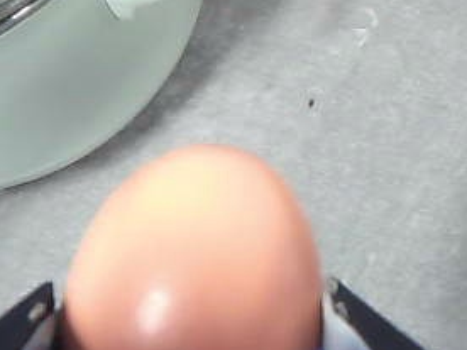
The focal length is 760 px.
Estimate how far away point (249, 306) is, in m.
0.108
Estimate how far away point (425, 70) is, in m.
0.388
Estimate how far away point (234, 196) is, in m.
0.118
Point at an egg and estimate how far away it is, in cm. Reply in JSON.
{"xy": [193, 318], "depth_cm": 10.6}
